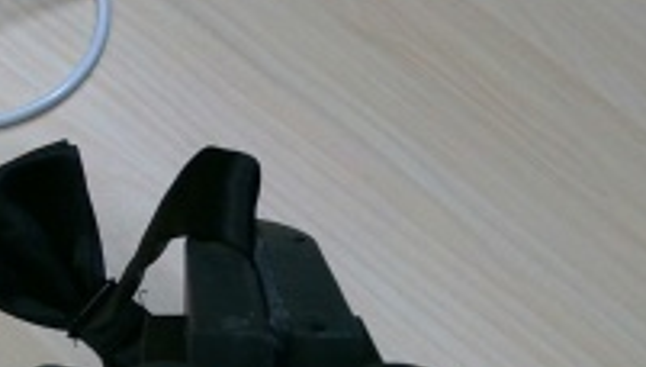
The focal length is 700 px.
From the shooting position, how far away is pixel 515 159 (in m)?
0.368

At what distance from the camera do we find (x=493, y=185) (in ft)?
1.172

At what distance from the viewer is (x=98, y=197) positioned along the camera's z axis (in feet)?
0.944

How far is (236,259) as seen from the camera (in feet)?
0.324

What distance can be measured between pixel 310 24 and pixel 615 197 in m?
0.173

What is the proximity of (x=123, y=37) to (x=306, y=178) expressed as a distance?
11.1cm

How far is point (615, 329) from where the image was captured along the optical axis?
34.2 centimetres

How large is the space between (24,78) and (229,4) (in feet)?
0.364

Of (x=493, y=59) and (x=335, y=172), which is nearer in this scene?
(x=335, y=172)

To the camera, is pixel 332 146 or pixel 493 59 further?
pixel 493 59

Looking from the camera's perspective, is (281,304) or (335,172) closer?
(281,304)

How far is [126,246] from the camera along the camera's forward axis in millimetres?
282

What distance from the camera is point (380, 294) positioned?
0.311m

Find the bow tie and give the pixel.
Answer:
[56,249]

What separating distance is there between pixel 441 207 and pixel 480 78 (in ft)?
0.267

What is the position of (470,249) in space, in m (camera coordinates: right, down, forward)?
(0.065, 0.031, 0.336)

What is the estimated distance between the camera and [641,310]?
1.152 ft

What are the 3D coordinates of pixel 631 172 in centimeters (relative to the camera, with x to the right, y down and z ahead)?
(15.1, -0.4, 38.8)
